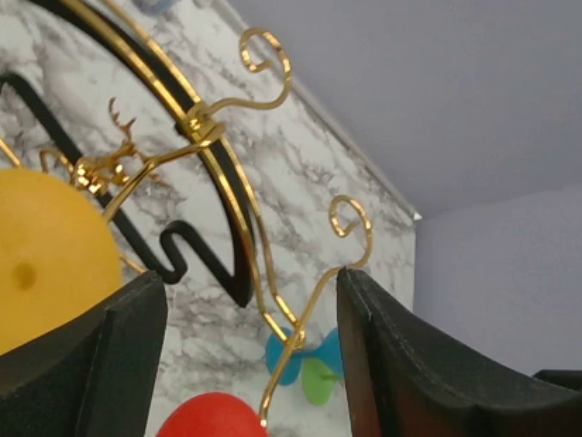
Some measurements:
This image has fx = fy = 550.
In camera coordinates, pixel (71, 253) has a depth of 20 cm.
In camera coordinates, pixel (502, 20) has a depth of 76 cm.
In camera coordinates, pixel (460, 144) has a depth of 99 cm.
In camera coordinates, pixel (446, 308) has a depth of 108 cm.
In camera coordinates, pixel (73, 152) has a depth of 29 cm.
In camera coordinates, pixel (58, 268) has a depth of 20 cm.
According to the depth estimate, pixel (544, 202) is 107 cm from the camera.
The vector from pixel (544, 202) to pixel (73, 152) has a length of 98 cm.
